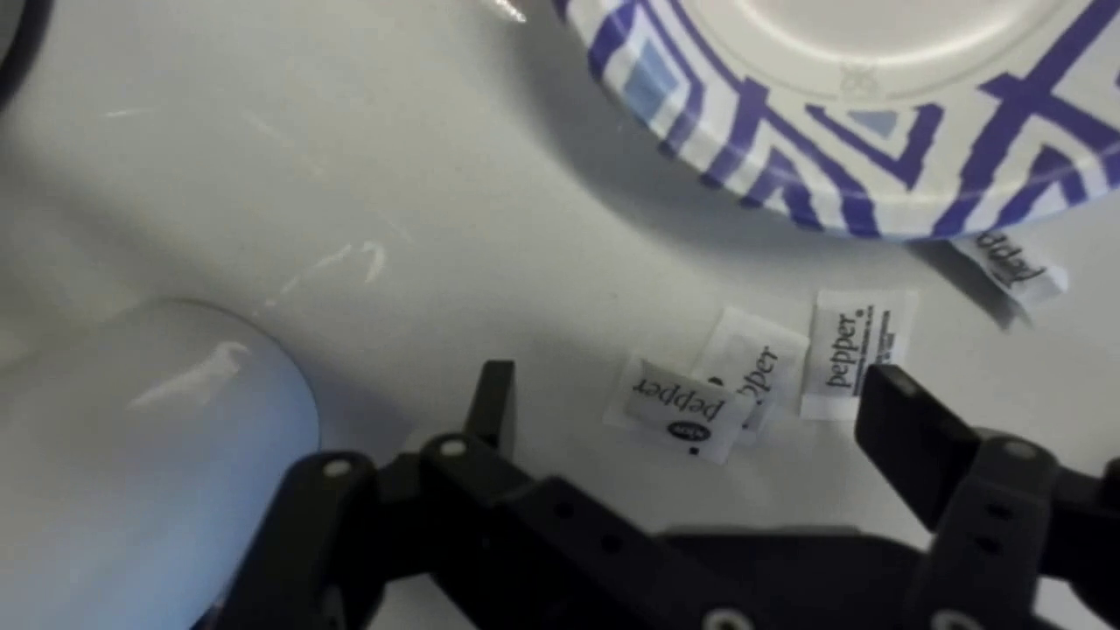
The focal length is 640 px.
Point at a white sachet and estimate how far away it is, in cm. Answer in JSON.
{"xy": [861, 318], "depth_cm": 17.1}
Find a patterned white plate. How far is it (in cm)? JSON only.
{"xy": [896, 119], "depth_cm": 14.0}
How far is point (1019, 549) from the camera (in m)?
0.083
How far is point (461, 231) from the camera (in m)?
0.170
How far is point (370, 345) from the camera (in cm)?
18.5
